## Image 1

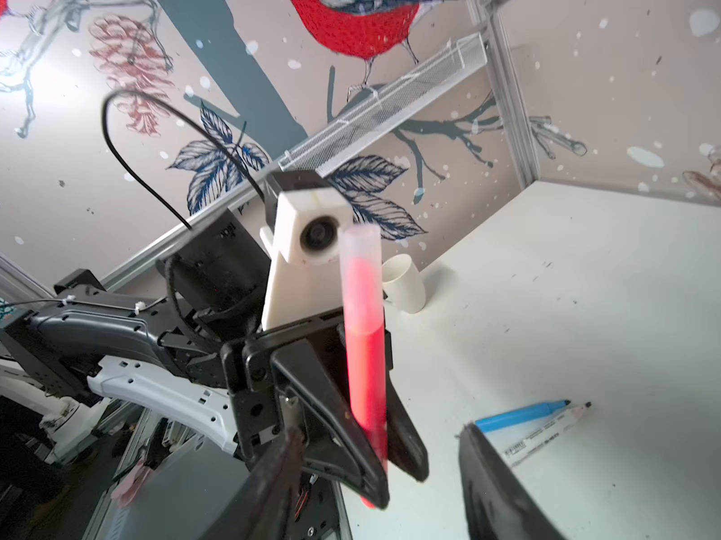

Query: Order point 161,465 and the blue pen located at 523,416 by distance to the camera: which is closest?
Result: The closer one is the blue pen located at 523,416.
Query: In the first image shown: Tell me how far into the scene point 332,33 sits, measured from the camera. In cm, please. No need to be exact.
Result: 59 cm from the camera.
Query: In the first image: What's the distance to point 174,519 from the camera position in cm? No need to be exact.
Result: Around 59 cm.
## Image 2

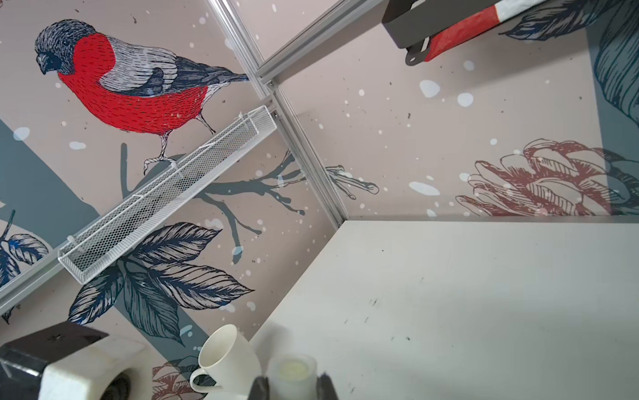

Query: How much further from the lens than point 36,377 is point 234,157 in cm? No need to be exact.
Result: 52 cm, approximately.
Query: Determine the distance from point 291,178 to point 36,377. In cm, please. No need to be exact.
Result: ~73 cm
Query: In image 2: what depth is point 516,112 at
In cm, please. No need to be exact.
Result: Close to 51 cm.
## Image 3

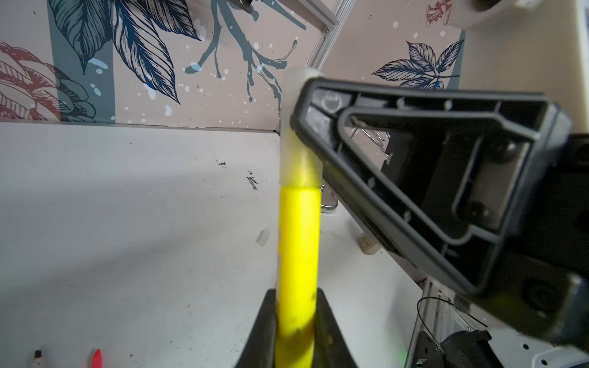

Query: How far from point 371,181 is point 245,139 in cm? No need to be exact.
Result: It's about 67 cm.
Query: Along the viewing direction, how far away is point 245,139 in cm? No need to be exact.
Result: Maybe 70 cm.
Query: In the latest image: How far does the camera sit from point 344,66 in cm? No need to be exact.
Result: I'd say 71 cm.
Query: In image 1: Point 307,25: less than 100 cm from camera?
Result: Yes.
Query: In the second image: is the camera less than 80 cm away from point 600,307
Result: Yes.
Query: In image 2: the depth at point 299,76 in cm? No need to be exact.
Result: About 71 cm.
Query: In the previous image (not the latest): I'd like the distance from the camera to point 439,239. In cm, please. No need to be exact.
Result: It's roughly 60 cm from the lens.
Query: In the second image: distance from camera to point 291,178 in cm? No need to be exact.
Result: 81 cm.
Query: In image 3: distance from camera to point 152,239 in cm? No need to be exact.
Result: 33 cm, roughly.
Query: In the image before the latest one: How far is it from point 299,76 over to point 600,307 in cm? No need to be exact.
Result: I get 62 cm.
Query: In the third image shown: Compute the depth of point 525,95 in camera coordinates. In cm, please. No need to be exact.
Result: Estimated at 6 cm.
